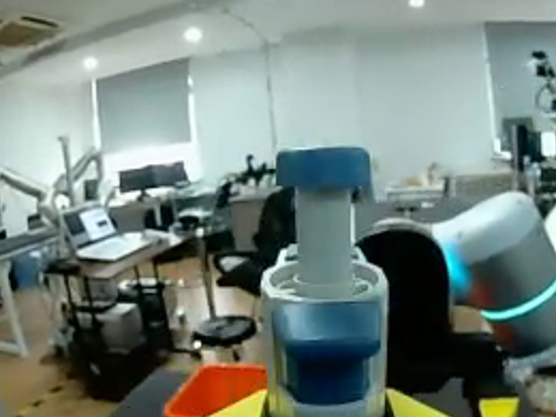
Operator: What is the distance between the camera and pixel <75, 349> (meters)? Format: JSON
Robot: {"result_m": 2.631}
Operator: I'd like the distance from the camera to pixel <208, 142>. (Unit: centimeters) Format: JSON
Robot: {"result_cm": 575.9}
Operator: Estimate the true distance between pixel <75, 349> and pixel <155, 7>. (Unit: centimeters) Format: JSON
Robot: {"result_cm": 302.9}
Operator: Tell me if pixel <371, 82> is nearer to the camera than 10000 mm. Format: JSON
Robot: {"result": true}
